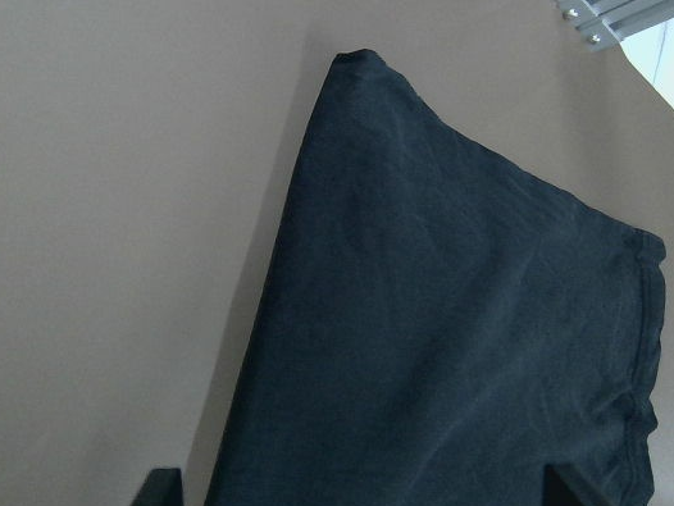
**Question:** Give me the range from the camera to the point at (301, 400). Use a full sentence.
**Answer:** Looking through the camera, the point at (301, 400) is about 299 mm away.

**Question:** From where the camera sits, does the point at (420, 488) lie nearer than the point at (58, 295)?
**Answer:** no

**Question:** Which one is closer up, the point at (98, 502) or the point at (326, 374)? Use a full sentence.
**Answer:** From the camera's viewpoint, the closer of the point at (98, 502) and the point at (326, 374) is the point at (98, 502).

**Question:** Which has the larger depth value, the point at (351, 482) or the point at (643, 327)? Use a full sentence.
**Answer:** Of the point at (351, 482) and the point at (643, 327), the one sitting further away is the point at (643, 327).

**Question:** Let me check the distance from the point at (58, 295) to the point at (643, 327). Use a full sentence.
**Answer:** The distance separating the point at (58, 295) and the point at (643, 327) is roughly 444 mm.

